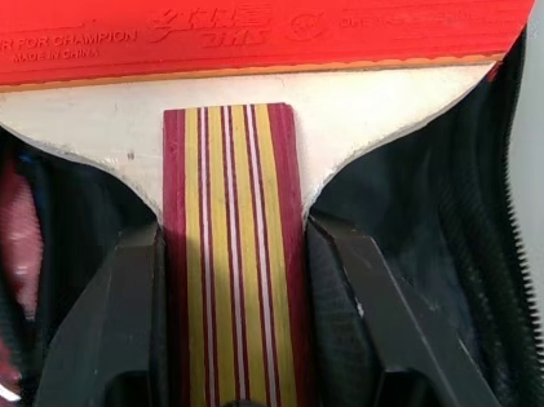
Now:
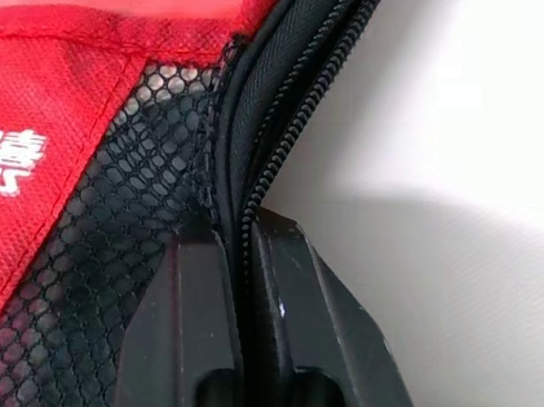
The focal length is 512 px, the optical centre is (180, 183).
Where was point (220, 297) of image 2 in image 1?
on the gripper
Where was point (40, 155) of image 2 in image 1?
hidden
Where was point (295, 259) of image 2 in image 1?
on the gripper
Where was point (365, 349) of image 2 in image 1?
on the gripper
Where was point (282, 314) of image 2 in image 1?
on the gripper
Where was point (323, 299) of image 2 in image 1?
on the gripper
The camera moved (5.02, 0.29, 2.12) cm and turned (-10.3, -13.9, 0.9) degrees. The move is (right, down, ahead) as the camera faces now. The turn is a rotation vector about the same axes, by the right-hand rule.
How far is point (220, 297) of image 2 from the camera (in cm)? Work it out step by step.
Match in image 1: it moves with the camera, so can't triangulate
Depth by eye ≈ 6.8 cm
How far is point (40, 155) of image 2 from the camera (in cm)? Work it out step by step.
Match in image 1: hidden, so can't triangulate
Depth by eye ≈ 11.3 cm
